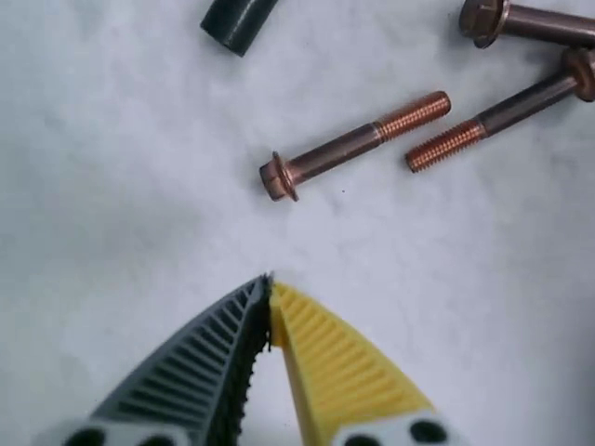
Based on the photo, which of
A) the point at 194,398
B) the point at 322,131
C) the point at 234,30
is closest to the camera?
the point at 194,398

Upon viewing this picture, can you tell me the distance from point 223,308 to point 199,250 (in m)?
0.07

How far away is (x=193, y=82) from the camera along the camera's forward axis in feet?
0.54

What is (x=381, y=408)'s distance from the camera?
83mm

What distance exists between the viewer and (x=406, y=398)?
3.38 inches

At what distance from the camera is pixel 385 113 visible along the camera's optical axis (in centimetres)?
16.3

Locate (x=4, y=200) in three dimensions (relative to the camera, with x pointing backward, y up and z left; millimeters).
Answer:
(-177, 10, 124)

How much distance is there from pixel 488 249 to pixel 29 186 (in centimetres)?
19.3

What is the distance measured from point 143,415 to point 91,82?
0.14 m

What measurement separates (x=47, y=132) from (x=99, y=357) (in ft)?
0.33

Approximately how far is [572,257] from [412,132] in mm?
86

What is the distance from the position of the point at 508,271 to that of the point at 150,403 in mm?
152

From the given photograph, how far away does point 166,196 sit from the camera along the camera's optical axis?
17.4 centimetres

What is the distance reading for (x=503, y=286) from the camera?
0.18 metres

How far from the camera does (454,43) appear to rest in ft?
0.51

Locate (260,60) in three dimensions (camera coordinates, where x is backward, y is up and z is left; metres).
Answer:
(-0.161, 0.062, 0.014)

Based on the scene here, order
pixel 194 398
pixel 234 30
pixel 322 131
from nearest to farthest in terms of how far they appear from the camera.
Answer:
pixel 194 398 < pixel 234 30 < pixel 322 131

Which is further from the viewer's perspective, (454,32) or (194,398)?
(454,32)

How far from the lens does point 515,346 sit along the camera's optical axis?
0.610 ft

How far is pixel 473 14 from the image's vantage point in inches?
5.60

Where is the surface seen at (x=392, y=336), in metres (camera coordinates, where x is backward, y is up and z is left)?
(-0.187, -0.050, -0.042)

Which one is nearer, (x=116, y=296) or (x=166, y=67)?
(x=166, y=67)

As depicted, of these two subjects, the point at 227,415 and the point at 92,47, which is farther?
the point at 92,47
